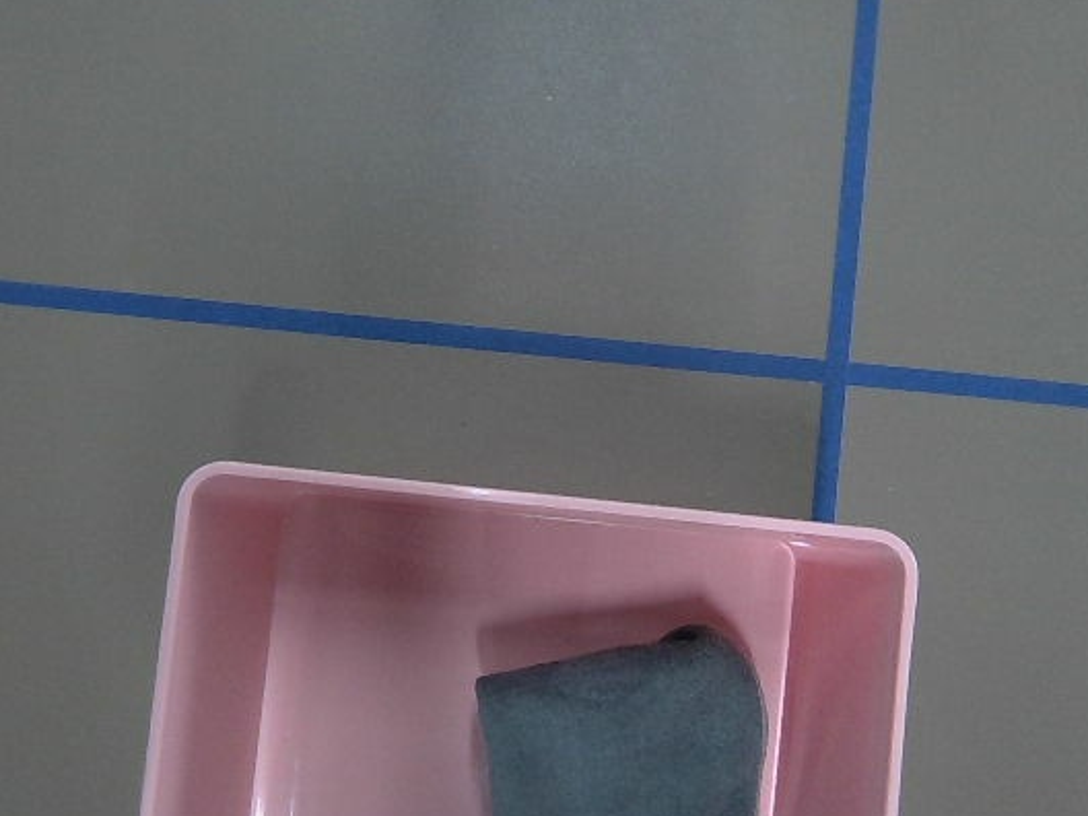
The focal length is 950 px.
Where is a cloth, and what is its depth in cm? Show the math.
Position in the image: (623, 751)
Edges: (491, 776), (759, 776)
Span in the image = 759 - 491 = 268 px
Actual span ≈ 11.3 cm
Distance = focal length · actual span / span in the image = 950 · 11.3 / 268 = 40.1 cm
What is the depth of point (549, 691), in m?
0.380
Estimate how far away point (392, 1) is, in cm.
43.0
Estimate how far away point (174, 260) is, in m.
0.424
